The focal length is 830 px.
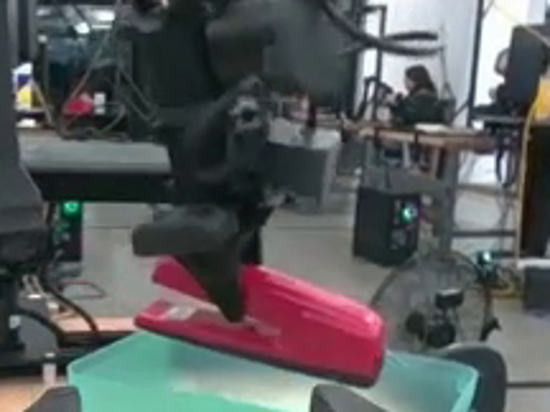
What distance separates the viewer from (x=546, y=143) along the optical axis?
4139mm

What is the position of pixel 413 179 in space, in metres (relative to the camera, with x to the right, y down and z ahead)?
(0.759, -0.139, 4.930)

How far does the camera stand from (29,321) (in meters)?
0.785

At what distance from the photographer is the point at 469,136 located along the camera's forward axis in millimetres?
4853

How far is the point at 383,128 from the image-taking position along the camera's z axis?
5.360 metres

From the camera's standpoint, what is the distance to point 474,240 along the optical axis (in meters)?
4.906

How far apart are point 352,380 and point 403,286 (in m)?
2.399

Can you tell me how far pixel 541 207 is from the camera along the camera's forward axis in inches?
165.83

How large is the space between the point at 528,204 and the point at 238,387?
372.5cm

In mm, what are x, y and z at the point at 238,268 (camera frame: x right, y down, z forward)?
(-27, 43, 569)

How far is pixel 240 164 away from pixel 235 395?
245 mm

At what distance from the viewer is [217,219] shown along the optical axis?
513mm

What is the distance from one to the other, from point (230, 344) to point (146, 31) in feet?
0.738

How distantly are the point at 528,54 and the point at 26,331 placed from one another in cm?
372.3

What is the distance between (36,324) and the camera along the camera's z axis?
780mm

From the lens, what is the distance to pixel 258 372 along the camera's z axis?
0.701 metres

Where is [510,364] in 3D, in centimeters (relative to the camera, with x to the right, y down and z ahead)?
(92.6, 64.8, 347.9)
